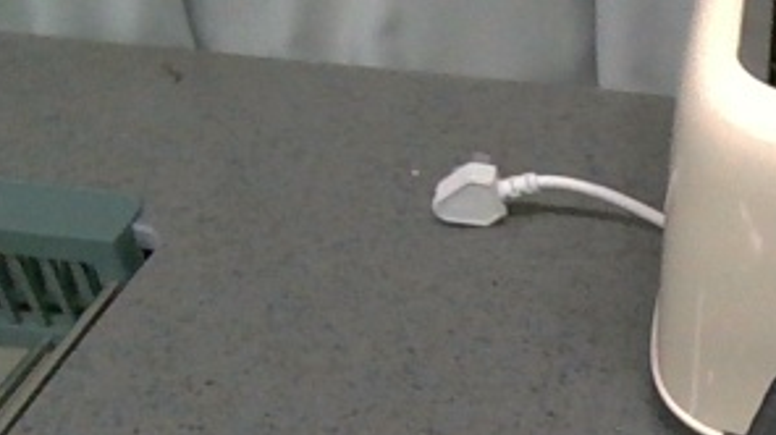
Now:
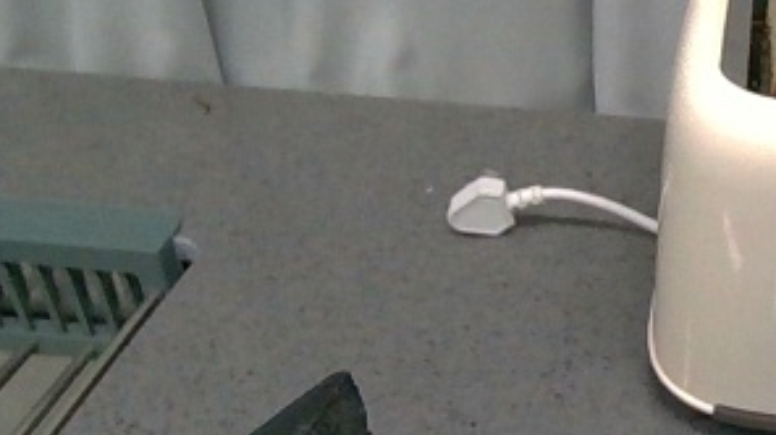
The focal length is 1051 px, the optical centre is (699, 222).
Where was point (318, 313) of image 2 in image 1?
[288, 313]
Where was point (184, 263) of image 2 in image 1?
[145, 252]
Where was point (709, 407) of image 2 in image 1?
[717, 434]
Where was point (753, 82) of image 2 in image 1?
[774, 69]
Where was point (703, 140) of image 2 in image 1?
[718, 139]
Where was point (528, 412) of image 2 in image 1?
[516, 433]
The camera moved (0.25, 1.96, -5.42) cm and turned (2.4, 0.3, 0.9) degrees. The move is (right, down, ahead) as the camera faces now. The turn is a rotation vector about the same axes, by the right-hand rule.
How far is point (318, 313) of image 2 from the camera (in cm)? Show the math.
Same point in image 1: (288, 313)
Lens distortion: small
Corrected for the turn = (288, 313) rotated by (-2.4, -0.3, -0.9) degrees = (282, 364)
Disparity in y = 364 - 313 = 51 px
Pixels from centre = 364 - 222 = 142 px
Depth = (focal length × move down - pixels from centre × move ahead) / disparity = (1051 × 1.96 - 142 × (-5.42)) / 51 = (2059.96 - (-769.64)) / 51 = 2829.6 / 51 = 55.5 cm
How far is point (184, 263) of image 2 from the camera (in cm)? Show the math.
Same point in image 1: (145, 252)
Lens distortion: small
Corrected for the turn = (145, 252) rotated by (-2.4, -0.3, -0.9) degrees = (138, 305)
Disparity in x = 138 - 184 = -46 px
Pixels from centre = 138 - 699 = -561 px
Depth = (focal length × move right - pixels from centre × move ahead) / disparity = (1051 × 0.25 - (-561) × (-5.42)) / (-46) = (262.75 - 3040.62) / (-46) = -2777.87 / (-46) = 60.4 cm
